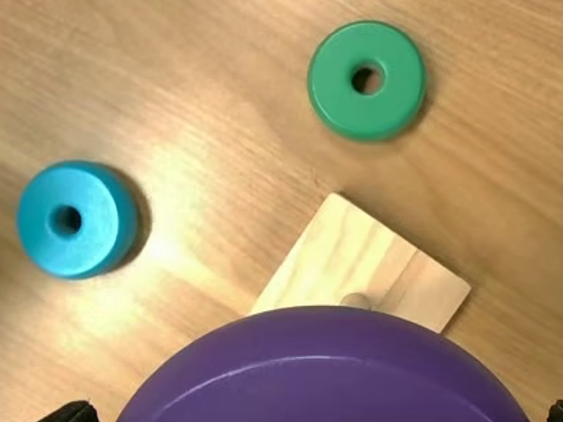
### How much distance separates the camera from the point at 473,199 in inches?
around 10.7 in

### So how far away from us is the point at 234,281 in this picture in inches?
around 11.5 in

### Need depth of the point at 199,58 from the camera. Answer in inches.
around 11.5 in

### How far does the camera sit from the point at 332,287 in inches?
around 10.5 in

